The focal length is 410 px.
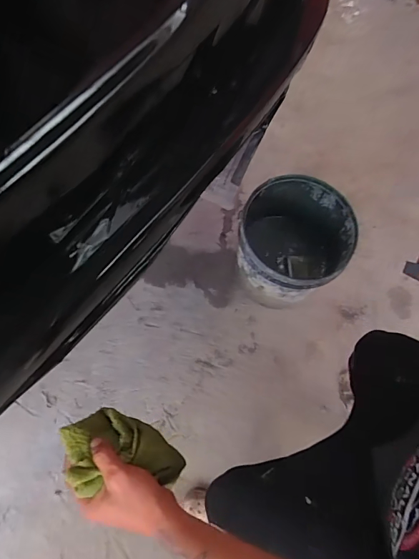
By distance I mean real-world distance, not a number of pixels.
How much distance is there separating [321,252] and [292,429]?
1.718 feet

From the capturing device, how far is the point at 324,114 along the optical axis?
64.10 inches

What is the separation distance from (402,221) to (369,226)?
0.402 feet

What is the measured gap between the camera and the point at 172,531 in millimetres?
418

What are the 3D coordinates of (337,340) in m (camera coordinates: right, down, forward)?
(0.403, 0.192, 1.294)

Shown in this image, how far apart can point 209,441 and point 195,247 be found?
0.611 metres

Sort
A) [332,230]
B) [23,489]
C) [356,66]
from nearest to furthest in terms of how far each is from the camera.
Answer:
[23,489] < [332,230] < [356,66]

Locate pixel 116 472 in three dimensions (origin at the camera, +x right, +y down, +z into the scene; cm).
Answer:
(-9.9, 20.5, 43.7)

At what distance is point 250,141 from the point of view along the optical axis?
2.959ft

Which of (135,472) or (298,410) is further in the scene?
(298,410)

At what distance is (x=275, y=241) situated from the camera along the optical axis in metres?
1.265

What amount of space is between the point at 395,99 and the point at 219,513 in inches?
63.53

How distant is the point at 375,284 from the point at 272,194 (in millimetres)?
515

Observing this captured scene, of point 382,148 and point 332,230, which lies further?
point 382,148

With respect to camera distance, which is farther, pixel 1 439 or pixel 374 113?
pixel 374 113

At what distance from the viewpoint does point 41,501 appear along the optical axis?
1.098 meters

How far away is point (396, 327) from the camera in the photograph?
1.330 metres

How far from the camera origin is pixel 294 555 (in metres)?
0.561

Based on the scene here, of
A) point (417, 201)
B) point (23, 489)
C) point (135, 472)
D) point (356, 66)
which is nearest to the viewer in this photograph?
point (135, 472)

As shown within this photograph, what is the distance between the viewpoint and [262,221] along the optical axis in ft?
4.273

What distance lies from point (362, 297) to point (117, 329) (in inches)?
31.64

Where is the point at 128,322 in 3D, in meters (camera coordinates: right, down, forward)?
(-0.248, 0.130, 1.260)

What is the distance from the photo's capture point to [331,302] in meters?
1.353
